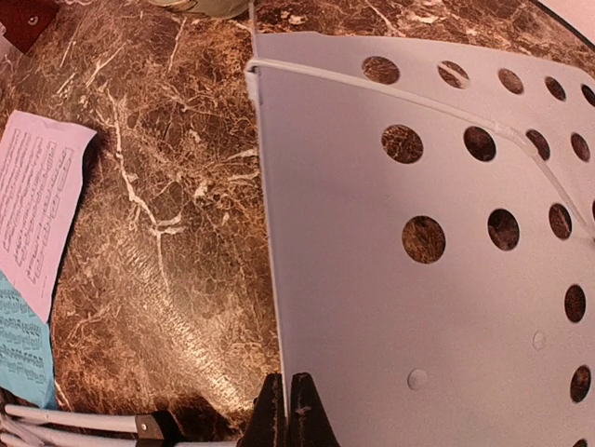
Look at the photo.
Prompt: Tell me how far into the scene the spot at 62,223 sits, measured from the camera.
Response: 26.6 cm

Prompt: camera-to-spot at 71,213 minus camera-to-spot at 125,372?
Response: 4.1 cm

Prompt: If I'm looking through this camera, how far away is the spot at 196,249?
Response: 22.0 cm

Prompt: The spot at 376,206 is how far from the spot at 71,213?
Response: 28.5 cm

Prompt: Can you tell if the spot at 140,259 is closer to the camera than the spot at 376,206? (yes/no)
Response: No

